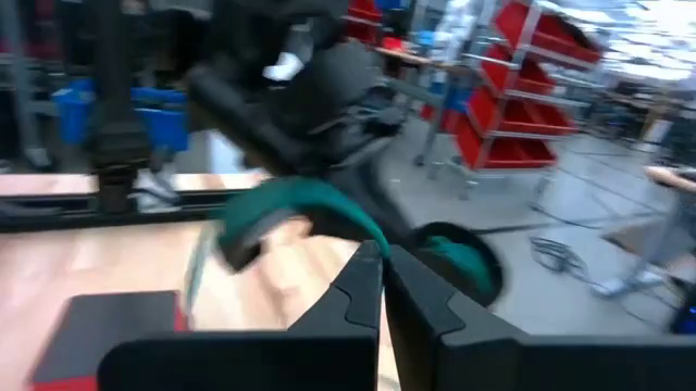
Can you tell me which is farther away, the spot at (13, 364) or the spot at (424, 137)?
The spot at (424, 137).

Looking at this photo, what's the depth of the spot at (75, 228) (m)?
0.50 metres.

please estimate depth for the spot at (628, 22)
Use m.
3.72 metres.

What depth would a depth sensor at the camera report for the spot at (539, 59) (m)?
2.75 metres.

